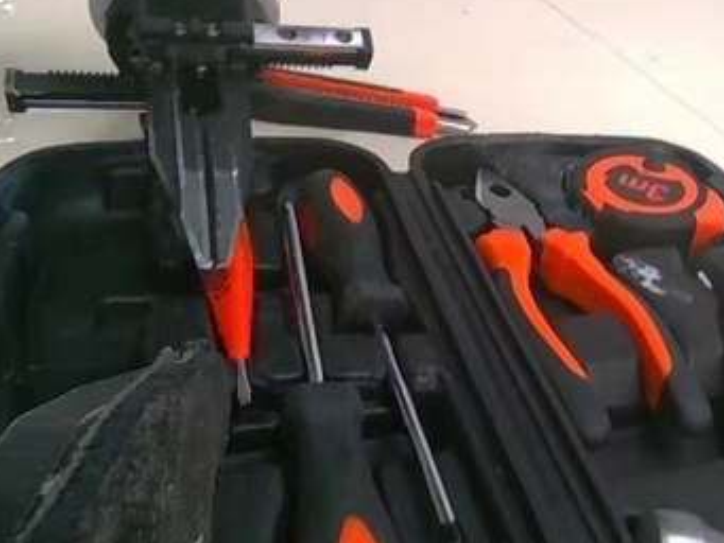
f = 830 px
Tell me how far into the scene the spot at pixel x=591, y=289 sits, measured from the camera. Answer in millimeters. 275
Tell me how far into the scene the spot at pixel x=228, y=121 sits, measured from the camera. Answer in millimeters. 271
Tell me how far into the scene the spot at pixel x=207, y=359 sits, measured from the camera. Answer in millimeters. 99
Tell me how far into the scene the spot at pixel x=546, y=368 sits, measured from the camera. Answer in millimeters. 237
Tell me how far into the scene the spot at pixel x=429, y=128 sits, measured from the camera. Answer in millimeters. 403
Tell me how far into the scene the spot at pixel x=614, y=194 sits, measured from the camera. Answer in millimeters. 315
How far is the spot at pixel x=652, y=276 from where the picture was taken, in millimeters? 280
